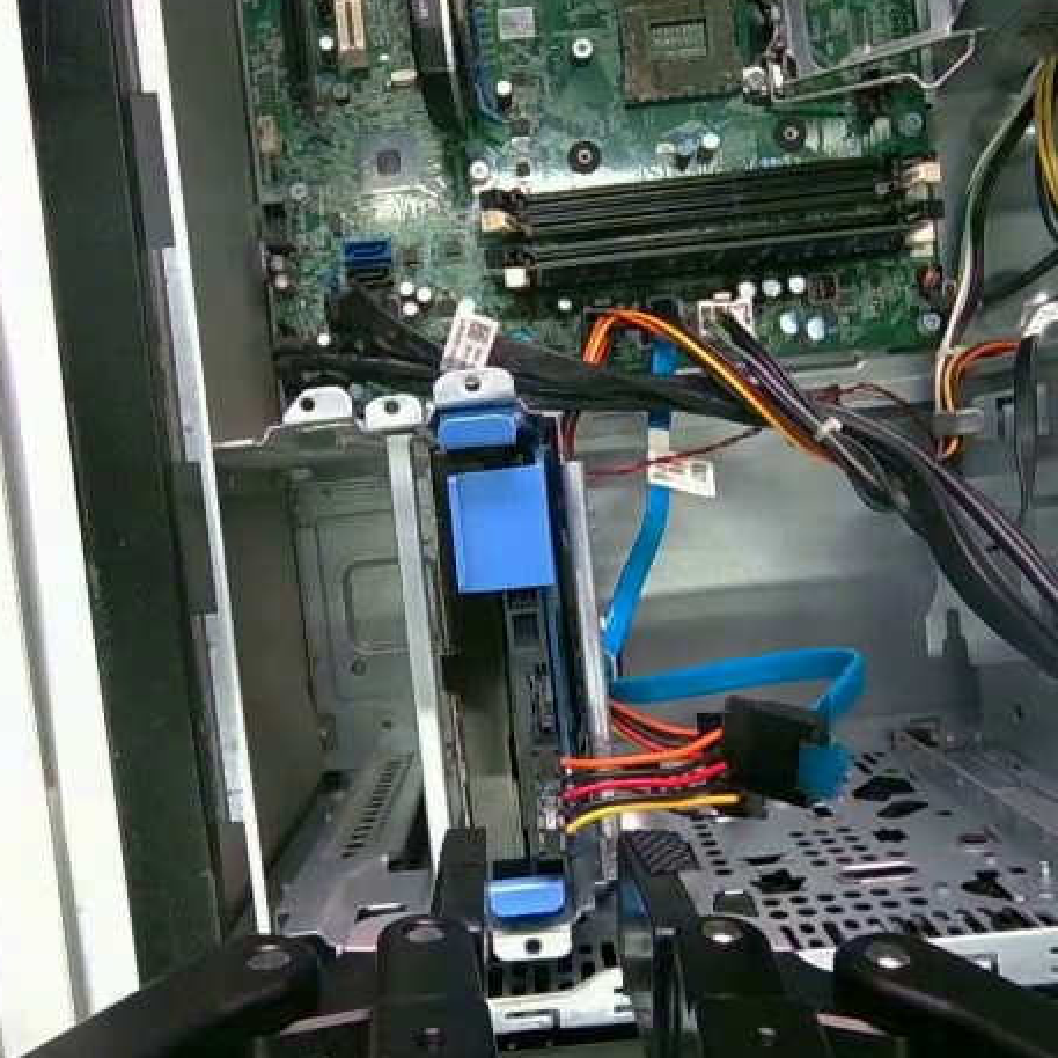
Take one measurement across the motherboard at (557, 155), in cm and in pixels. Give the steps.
True span ≈ 23.9 cm
Endpoints: (258, 155), (927, 155)
Apparent span = 927 - 258 = 669 px
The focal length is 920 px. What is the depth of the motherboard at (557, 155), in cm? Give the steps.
Distance from the camera = focal length · true span / apparent span = 920 · 23.9 / 669 = 32.9 cm
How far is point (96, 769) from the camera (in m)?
0.368
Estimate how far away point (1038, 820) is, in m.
0.261
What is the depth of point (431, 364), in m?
0.278
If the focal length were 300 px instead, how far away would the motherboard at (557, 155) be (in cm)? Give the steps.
Distance from the camera = focal length · true span / apparent span = 300 · 23.9 / 669 = 10.7 cm
